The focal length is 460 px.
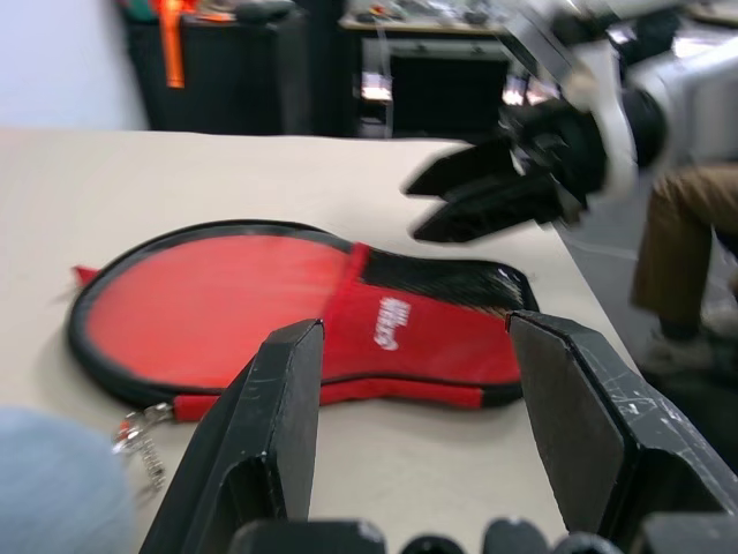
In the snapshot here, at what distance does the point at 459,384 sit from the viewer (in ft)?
0.684

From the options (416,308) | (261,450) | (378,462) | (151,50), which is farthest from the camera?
(151,50)

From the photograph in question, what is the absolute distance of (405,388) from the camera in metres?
0.213

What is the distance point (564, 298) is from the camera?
29.6cm

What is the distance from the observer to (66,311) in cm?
27.0

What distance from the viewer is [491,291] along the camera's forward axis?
26.3 centimetres

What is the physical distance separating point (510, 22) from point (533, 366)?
18.1cm

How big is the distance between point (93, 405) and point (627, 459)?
22.6 cm

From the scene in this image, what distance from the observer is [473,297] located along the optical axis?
0.258 m

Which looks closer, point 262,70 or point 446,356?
point 446,356

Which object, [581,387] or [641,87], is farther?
[641,87]

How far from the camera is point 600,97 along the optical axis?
213 mm

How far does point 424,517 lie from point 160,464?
11.0cm

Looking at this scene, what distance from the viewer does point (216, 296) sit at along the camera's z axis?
266mm

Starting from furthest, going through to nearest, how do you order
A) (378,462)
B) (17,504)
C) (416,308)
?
1. (416,308)
2. (378,462)
3. (17,504)

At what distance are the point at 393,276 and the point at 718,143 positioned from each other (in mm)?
185

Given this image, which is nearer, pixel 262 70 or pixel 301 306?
pixel 301 306

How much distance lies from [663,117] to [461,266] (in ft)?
0.426

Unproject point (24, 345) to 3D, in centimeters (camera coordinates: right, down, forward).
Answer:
(-19.0, 3.3, 24.5)

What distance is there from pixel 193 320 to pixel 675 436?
233 mm

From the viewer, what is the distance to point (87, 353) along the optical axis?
0.223 meters

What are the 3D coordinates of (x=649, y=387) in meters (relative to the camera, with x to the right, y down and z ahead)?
(0.042, 0.015, 0.068)

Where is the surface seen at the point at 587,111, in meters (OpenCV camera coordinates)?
(0.105, -0.085, 0.219)
